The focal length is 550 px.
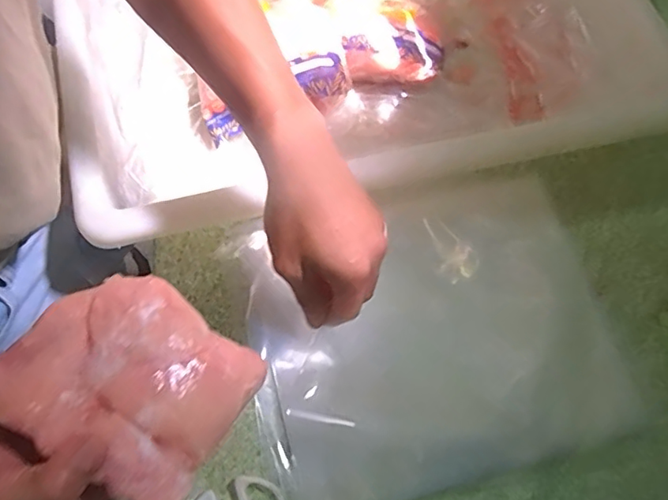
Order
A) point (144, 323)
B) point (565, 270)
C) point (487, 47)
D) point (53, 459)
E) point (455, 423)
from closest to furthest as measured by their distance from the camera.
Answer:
point (53, 459) → point (144, 323) → point (455, 423) → point (565, 270) → point (487, 47)

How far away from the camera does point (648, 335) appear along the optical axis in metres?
0.540

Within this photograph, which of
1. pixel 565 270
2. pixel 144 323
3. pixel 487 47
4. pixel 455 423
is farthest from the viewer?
pixel 487 47

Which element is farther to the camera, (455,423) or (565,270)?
(565,270)

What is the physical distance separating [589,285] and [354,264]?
289 mm

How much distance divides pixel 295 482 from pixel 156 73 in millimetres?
424

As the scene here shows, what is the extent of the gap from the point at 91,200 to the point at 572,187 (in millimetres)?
464

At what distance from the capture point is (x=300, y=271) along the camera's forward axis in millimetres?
373

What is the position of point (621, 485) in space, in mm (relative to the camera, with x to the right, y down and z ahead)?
(237, 196, 483)

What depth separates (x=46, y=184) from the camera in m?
0.383

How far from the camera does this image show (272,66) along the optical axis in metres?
0.346

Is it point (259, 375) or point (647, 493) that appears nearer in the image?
point (259, 375)

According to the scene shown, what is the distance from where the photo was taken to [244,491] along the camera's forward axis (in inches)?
17.50

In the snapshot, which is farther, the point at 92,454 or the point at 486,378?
the point at 486,378

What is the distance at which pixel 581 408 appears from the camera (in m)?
0.494

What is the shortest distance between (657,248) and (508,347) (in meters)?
0.201

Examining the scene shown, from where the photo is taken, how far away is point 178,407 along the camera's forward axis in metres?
0.322

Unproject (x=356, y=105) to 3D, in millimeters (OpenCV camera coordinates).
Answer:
(22, -152, 580)

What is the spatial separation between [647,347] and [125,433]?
1.528ft

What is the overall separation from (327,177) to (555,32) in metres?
0.431

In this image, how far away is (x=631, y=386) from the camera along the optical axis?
20.32 inches

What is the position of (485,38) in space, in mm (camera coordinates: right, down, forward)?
(169, -239, 637)

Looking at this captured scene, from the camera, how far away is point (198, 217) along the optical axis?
1.486ft
